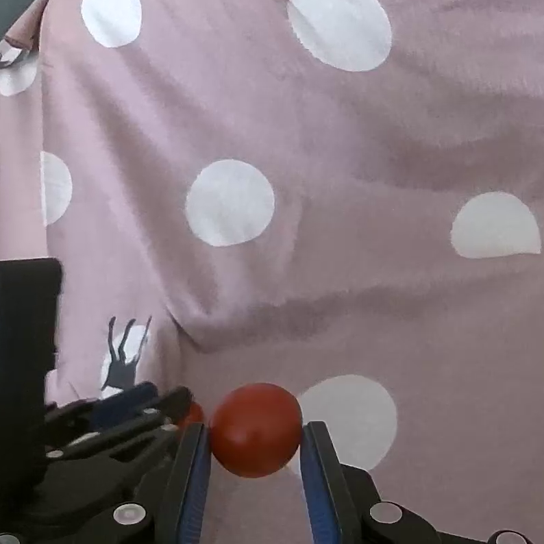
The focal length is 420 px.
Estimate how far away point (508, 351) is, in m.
0.205
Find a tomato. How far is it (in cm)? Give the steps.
Position in the image: (258, 419)
Endpoints: (255, 384), (255, 477)
Size in the image = 477 - 384 = 93 px
Real size ~ 2.7 cm
Depth = focal length * real size / size in the image = 420 * 2.7 / 93 = 12.2 cm
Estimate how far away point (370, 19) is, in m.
0.202
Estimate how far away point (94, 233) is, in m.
0.339
